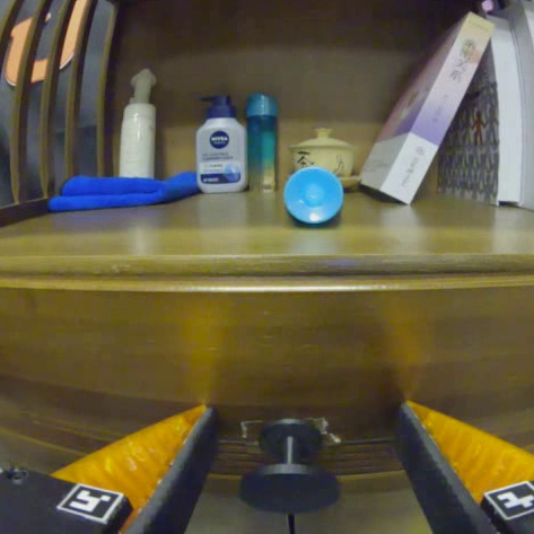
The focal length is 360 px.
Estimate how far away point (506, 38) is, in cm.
25.3
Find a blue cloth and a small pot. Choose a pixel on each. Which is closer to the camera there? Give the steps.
Blue cloth: at (87, 193), depth ≈ 31.4 cm
Small pot: at (327, 154), depth ≈ 37.1 cm
Depths: 31.4 < 37.1
Answer: blue cloth
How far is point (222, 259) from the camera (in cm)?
12.9
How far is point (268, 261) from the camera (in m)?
0.129
